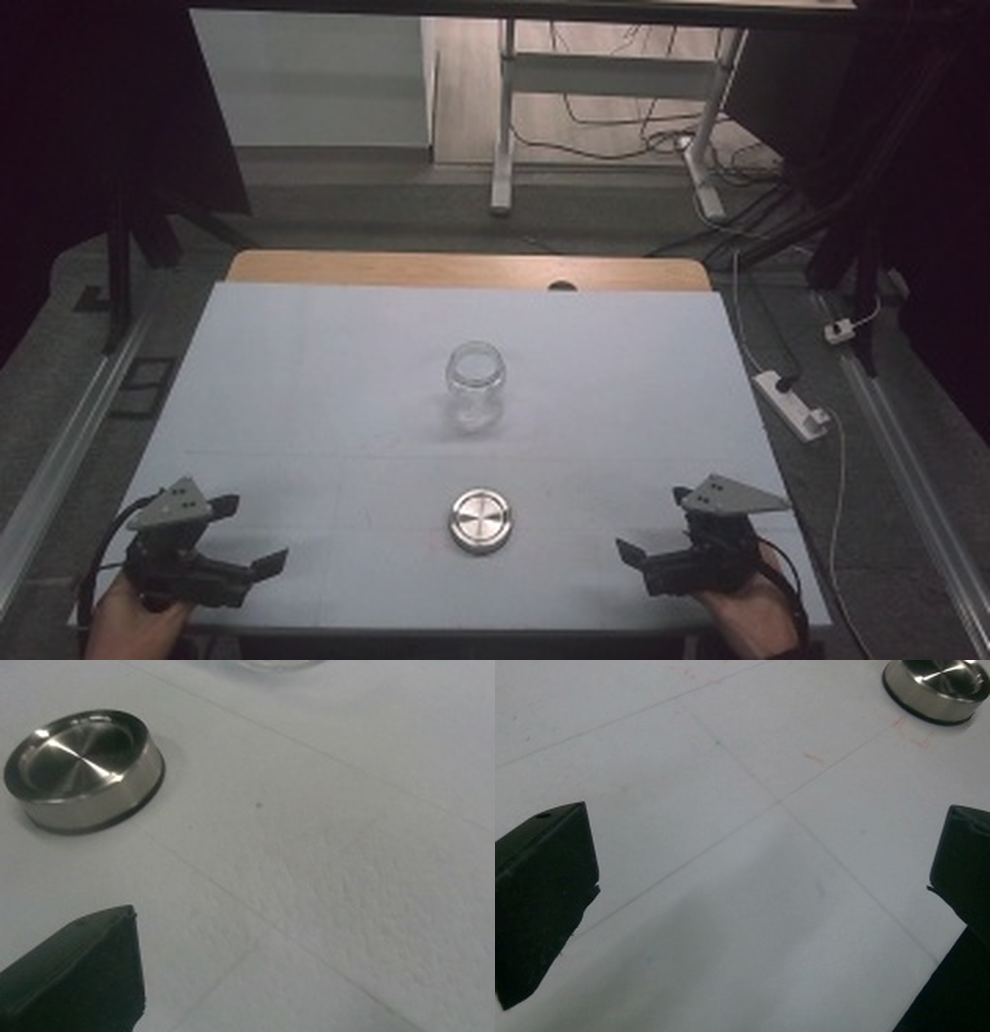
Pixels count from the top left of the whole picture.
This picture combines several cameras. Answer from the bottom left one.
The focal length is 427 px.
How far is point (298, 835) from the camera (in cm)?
19.6
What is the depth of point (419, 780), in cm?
21.0
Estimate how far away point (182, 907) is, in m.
0.179
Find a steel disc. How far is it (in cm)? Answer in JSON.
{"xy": [82, 768], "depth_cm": 20.4}
